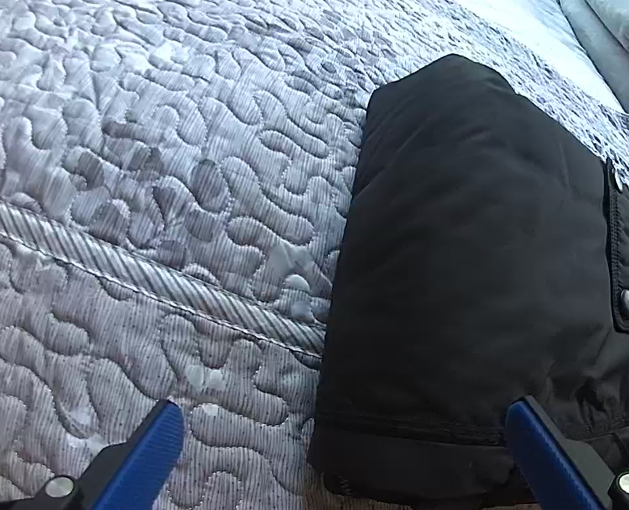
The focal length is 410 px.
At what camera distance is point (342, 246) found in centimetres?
21.4

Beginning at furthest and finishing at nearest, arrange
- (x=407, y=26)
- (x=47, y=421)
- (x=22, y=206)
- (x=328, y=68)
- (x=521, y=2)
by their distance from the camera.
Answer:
(x=521, y=2)
(x=407, y=26)
(x=328, y=68)
(x=22, y=206)
(x=47, y=421)

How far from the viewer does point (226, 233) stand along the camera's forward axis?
0.20 metres

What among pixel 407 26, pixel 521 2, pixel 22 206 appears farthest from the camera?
pixel 521 2

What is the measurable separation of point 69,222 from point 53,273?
0.03 meters

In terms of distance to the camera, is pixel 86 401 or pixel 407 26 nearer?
pixel 86 401

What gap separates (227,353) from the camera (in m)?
0.18

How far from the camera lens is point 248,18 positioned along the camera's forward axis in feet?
0.92

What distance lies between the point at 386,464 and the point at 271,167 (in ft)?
0.55

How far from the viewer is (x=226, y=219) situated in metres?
0.20

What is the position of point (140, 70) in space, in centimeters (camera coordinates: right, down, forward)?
(-11.1, -11.7, 21.8)

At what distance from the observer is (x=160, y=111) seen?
211 mm

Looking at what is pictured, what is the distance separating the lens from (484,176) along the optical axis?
0.17 m

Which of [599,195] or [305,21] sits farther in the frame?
[305,21]

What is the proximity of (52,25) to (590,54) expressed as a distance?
122.1cm

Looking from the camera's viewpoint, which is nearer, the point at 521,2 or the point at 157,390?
the point at 157,390

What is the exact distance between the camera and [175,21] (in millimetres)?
249

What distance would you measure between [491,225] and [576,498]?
0.12 meters

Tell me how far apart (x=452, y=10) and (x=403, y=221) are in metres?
0.50

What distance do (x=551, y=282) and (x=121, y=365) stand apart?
195 mm

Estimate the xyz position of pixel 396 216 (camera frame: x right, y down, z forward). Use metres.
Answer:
(0.038, -0.018, 0.185)

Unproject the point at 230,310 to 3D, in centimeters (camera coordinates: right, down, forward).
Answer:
(-4.1, 2.6, 19.0)

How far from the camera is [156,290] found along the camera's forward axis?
0.582 feet
